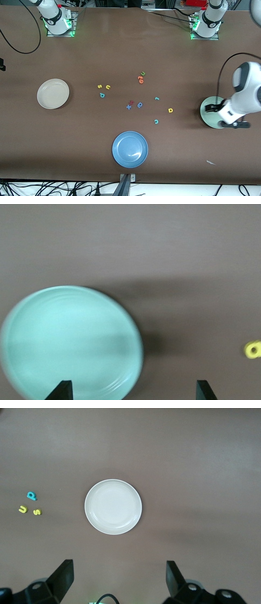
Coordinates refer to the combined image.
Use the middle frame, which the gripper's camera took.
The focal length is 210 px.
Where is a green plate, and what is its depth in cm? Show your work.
Location: (71, 349)
Edges: (1, 329), (141, 369)
Size in the image = √((141 − 1)² + (369 − 329)²) = 146 px
True size ≈ 22.5 cm
Distance from the camera = focal length × true size ÷ size in the image = 210 × 22.5 ÷ 146 = 32.4 cm
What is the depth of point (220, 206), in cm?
28.7
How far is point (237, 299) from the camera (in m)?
0.313
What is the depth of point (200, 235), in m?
0.295
